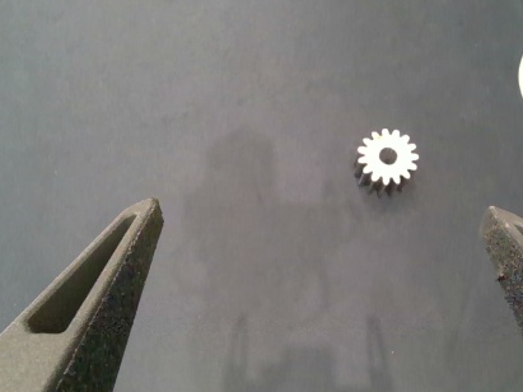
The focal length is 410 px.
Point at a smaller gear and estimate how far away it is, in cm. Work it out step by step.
Pixel: (384, 163)
Edge pixels: (369, 187), (401, 135)
Size in pixels = sqrt((401 - 369)**2 + (187 - 135)**2) = 61 px
Actual size ~ 5.2 cm
Depth = focal length * actual size / size in pixels = 410 * 5.2 / 61 = 35.0 cm
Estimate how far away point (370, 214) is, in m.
0.37
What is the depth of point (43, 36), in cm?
41.7
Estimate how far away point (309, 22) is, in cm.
41.7
